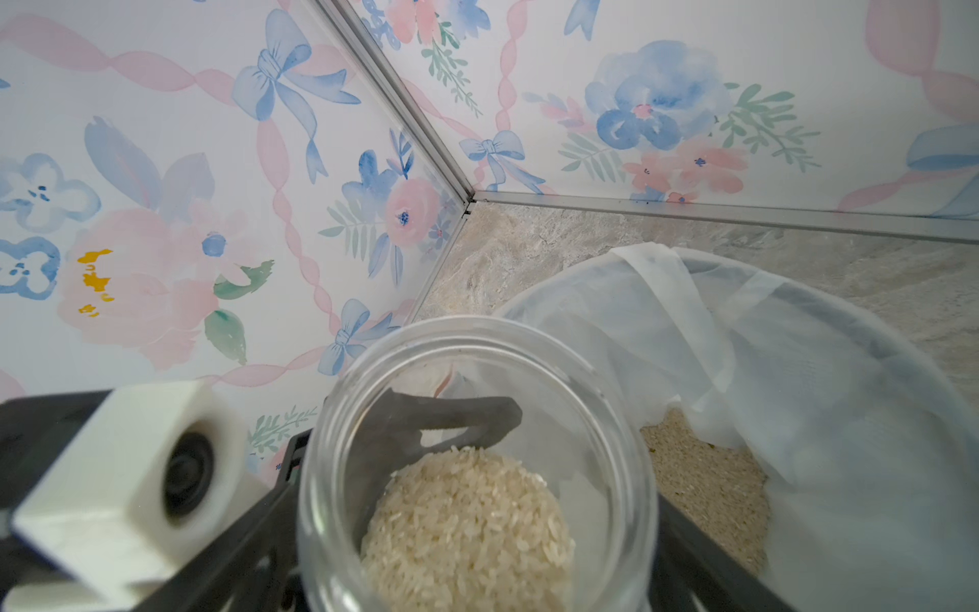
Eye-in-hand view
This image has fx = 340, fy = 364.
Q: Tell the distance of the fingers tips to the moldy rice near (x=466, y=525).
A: Measured at the fingertips, my distance to the moldy rice near (x=466, y=525) is 12 millimetres.
